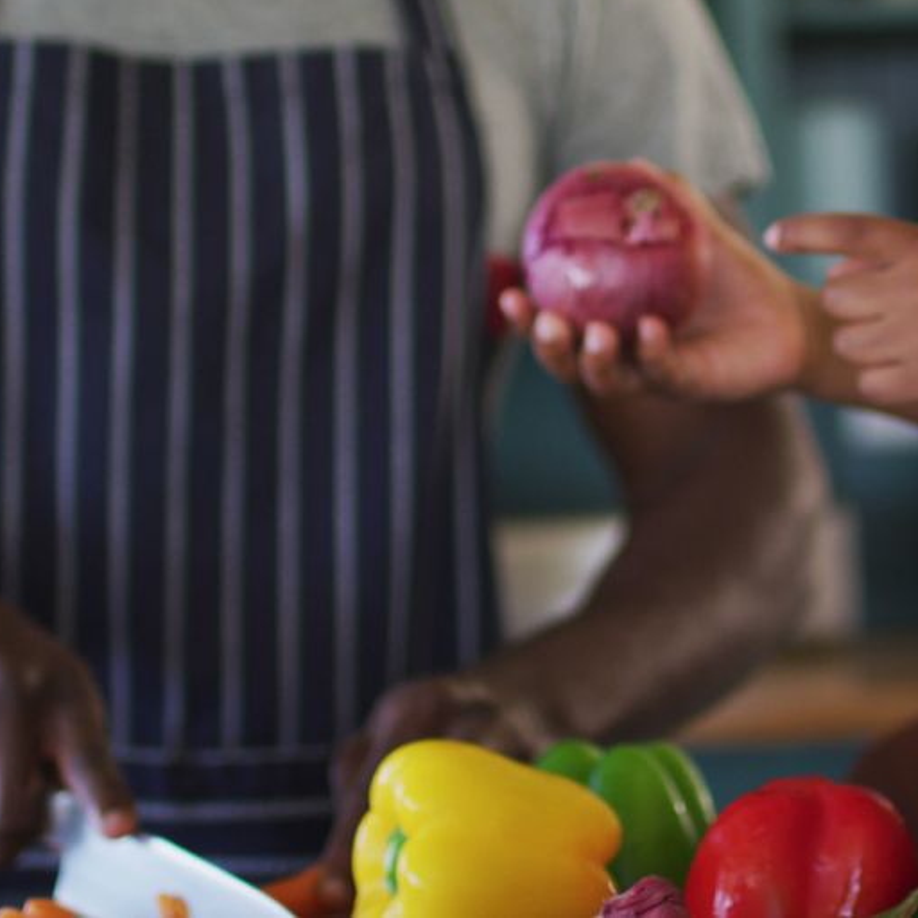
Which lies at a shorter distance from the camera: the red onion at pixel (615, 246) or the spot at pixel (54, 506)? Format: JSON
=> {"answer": "red onion at pixel (615, 246)"}
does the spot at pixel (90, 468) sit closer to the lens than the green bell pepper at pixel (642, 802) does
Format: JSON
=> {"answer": false}
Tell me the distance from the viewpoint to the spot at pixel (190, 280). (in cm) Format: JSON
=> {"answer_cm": 163.1}
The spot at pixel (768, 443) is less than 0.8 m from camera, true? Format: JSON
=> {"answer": false}
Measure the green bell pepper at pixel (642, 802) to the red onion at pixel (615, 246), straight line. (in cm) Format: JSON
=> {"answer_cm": 25.3}
